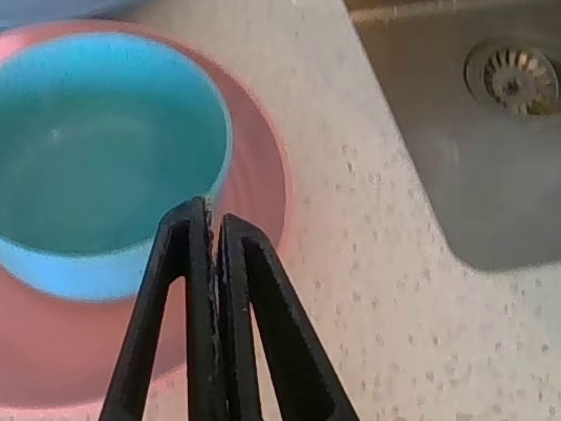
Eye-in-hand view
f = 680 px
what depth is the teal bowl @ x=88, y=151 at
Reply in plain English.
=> The teal bowl @ x=88, y=151 is at a depth of 0.303 m.
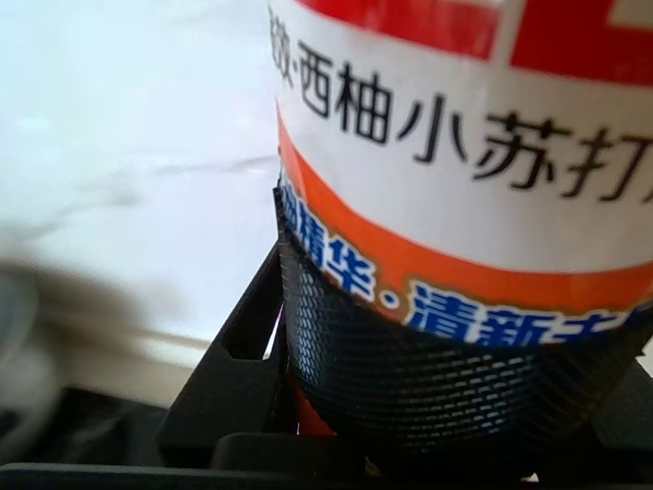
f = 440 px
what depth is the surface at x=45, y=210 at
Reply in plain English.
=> The surface at x=45, y=210 is at a depth of 0.428 m.
